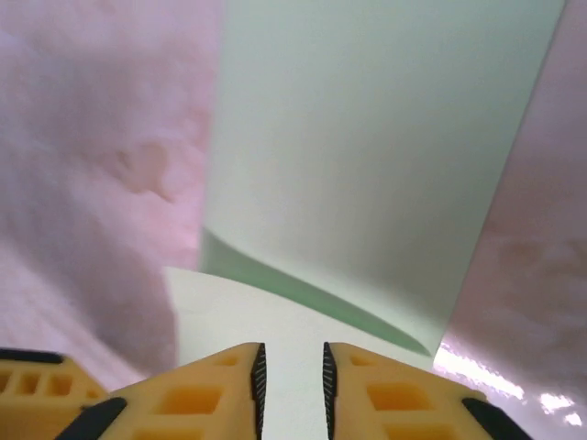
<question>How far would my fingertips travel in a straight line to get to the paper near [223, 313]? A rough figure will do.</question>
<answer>67 millimeters</answer>
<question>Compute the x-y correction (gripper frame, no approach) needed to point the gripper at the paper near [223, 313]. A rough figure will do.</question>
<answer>30 millimeters to the left, 29 millimeters down</answer>
